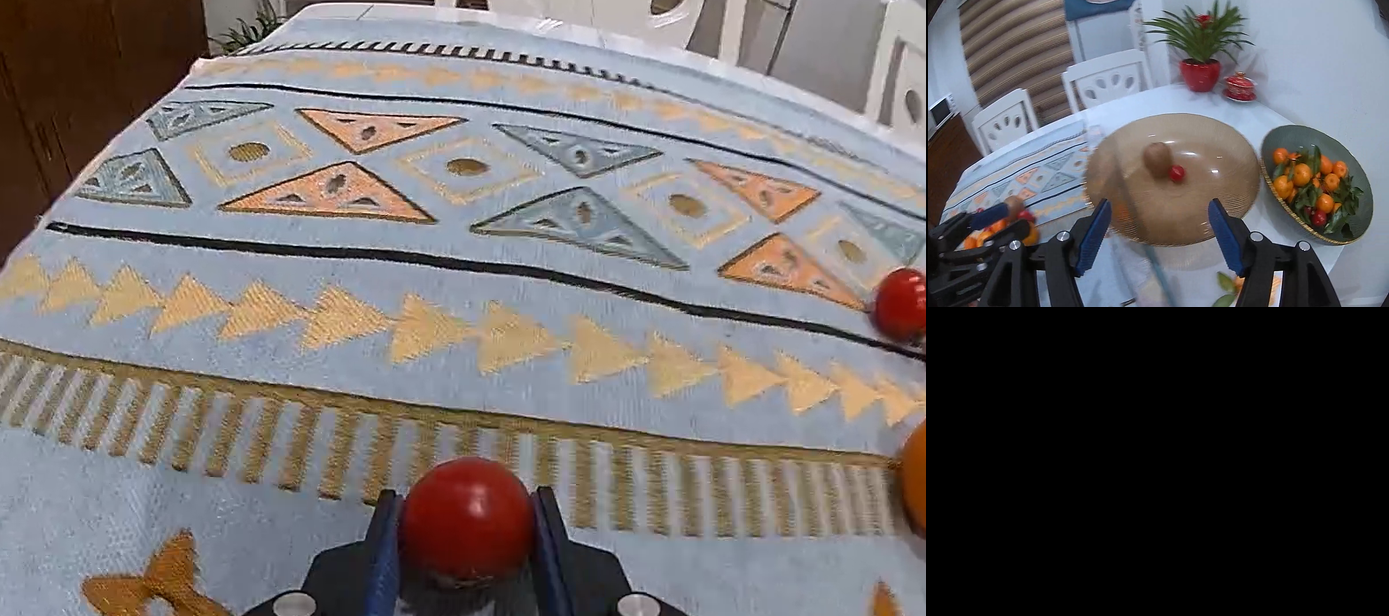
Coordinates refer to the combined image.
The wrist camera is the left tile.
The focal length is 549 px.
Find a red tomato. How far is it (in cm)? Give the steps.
Pixel: (468, 531)
Edges: (402, 514), (533, 523)
Size in pixels = sqrt((533 - 402)^2 + (523 - 514)^2) = 131 px
True size ≈ 2.5 cm
Distance = focal length * true size / size in pixels = 549 * 2.5 / 131 = 10.5 cm
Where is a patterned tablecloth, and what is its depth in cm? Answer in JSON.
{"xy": [375, 248], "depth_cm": 18.6}
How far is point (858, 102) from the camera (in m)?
0.86
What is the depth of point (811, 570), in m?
0.13
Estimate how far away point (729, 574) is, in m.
0.13
